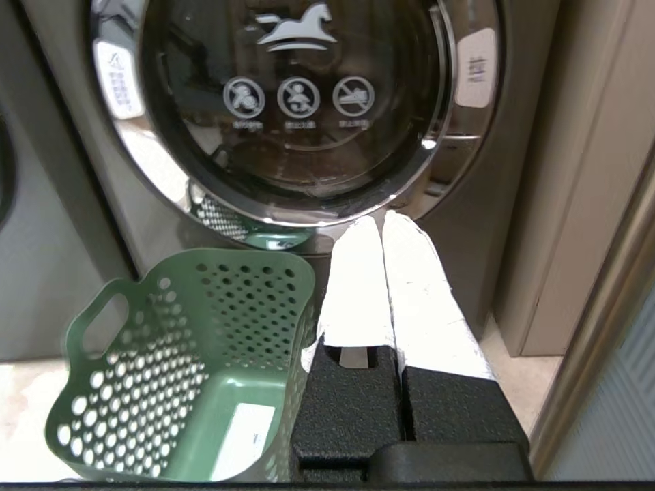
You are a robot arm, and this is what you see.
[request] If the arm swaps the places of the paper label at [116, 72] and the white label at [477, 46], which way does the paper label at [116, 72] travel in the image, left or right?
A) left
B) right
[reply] B
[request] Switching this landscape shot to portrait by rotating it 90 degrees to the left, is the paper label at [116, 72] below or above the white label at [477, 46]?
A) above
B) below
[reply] B
